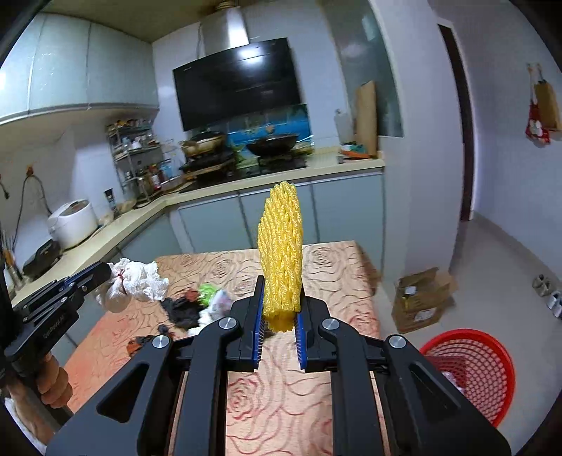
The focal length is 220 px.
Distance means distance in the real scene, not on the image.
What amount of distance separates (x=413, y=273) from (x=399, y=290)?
115 mm

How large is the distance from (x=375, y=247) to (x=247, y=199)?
2.497 ft

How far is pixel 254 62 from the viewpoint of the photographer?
110.5cm

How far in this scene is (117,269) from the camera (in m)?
0.171

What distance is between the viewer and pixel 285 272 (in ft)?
0.316

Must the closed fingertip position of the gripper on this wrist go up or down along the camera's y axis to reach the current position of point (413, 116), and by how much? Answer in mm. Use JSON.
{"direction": "up", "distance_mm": 463}

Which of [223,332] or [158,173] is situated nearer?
[223,332]

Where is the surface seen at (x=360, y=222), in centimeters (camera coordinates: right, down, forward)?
(42.7, -4.0, 109.3)

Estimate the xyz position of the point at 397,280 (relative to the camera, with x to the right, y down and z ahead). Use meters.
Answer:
(0.607, 0.256, 0.975)

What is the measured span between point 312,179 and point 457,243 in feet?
4.675

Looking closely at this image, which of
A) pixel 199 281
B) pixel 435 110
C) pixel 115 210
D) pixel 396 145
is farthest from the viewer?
pixel 115 210

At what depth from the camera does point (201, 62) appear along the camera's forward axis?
108.9 cm

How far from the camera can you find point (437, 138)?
630mm

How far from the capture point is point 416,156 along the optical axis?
0.675 metres

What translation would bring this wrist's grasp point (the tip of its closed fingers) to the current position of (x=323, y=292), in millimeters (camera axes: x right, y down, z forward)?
(84, 83, 272)

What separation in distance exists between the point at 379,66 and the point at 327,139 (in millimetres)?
768

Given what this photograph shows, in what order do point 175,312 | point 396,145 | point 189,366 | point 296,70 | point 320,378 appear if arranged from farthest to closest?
1. point 296,70
2. point 396,145
3. point 175,312
4. point 320,378
5. point 189,366

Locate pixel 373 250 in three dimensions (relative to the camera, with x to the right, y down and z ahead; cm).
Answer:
(54.7, 11.7, 117.1)

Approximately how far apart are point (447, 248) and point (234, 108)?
1.519 m

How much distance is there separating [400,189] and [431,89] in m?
0.467

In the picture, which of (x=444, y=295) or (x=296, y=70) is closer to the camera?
(x=444, y=295)

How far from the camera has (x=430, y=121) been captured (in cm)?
60.5

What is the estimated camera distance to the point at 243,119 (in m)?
1.383

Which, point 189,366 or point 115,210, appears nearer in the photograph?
point 189,366

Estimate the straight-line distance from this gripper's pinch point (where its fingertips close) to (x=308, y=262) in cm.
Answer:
37.9

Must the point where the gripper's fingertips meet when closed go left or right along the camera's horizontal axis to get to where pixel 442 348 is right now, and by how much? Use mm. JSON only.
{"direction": "right", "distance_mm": 264}

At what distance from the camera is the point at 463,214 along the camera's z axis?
1616 mm
